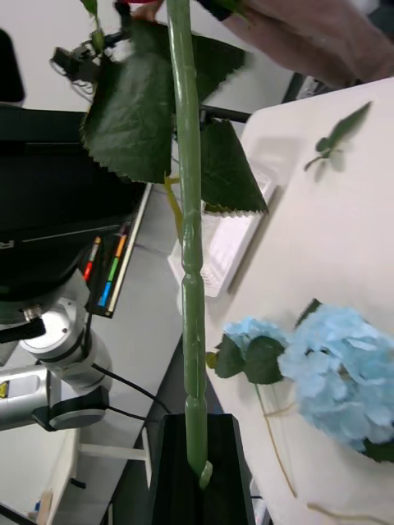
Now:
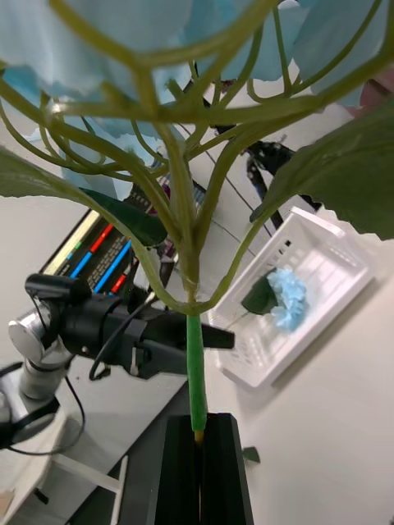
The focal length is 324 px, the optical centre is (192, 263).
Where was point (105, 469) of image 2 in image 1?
[129, 446]
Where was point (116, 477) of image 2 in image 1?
[141, 448]
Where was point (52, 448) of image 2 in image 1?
[74, 440]
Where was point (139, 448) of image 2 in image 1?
[153, 416]
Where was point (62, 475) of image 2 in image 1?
[91, 463]
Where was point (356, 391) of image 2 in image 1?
[280, 268]
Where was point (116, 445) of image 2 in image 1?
[132, 422]
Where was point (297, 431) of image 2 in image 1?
[250, 313]
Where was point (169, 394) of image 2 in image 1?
[166, 360]
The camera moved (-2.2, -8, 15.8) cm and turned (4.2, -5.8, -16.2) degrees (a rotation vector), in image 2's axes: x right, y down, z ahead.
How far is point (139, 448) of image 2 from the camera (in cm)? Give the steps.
Same point in image 1: (153, 416)
Lens distortion: small
With the camera's turn undone = (153, 416) rotated by (-4.2, 5.8, 16.2) degrees = (139, 430)
Disparity in y = 430 - 448 = -18 px
Pixels from centre = 430 - 263 = 167 px
Depth = (focal length * move down - pixels from centre * move ahead) / disparity = (324 * (-8) - 167 * 15.8) / (-18) = (-2592 - 2638.6) / (-18) = -5230.6 / (-18) = 290.6 cm
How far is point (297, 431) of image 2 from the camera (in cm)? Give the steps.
Same point in image 1: (250, 313)
Lens distortion: small
With the camera's turn undone = (250, 313) rotated by (-4.2, 5.8, 16.2) degrees = (265, 358)
Disparity in y = 358 - 431 = -73 px
Pixels from centre = 358 - 263 = 95 px
Depth = (focal length * move down - pixels from centre * move ahead) / disparity = (324 * (-8) - 95 * 15.8) / (-73) = (-2592 - 1501) / (-73) = -4093 / (-73) = 56.1 cm
